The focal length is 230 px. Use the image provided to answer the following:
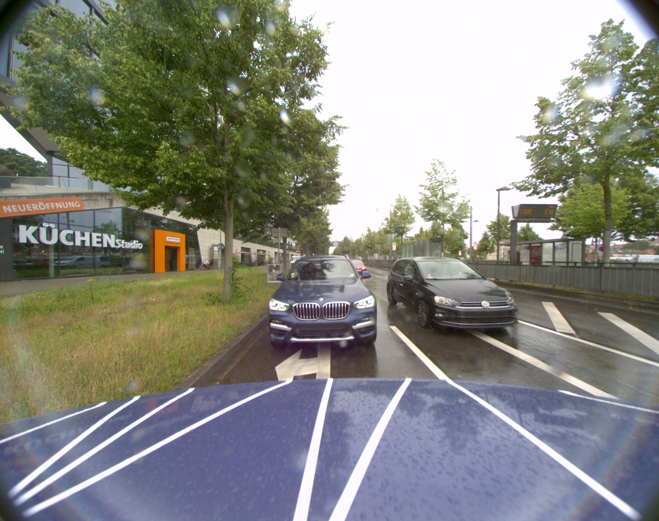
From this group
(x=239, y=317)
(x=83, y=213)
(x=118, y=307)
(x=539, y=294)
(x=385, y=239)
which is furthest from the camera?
(x=385, y=239)

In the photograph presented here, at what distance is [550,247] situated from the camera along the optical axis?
848 inches

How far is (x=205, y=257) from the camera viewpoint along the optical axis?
30.2 m

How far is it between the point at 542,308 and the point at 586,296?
151 cm

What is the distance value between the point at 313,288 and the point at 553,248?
2652cm

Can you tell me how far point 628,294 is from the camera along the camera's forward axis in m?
6.28

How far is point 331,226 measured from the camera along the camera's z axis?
37.3 metres

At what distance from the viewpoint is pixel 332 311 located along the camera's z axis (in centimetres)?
345

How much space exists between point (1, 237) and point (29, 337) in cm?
1357

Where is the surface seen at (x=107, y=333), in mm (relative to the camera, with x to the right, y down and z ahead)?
(-4199, 1332, 4362)

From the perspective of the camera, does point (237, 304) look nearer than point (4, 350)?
No

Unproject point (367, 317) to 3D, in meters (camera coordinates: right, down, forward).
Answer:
(0.58, 0.88, 3.74)

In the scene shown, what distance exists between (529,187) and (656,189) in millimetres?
24640

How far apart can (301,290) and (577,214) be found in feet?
80.7

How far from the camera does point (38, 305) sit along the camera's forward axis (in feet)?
22.0

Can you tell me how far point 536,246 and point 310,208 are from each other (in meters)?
23.1

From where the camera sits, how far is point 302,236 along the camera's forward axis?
1368 inches

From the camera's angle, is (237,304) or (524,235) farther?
(524,235)

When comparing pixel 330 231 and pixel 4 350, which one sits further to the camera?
pixel 330 231

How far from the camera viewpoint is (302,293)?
13.6 feet

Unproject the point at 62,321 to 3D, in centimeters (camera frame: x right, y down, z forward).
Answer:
(-591, 128, 510)

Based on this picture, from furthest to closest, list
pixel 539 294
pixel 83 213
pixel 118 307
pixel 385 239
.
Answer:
1. pixel 385 239
2. pixel 83 213
3. pixel 539 294
4. pixel 118 307

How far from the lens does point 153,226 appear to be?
119 ft
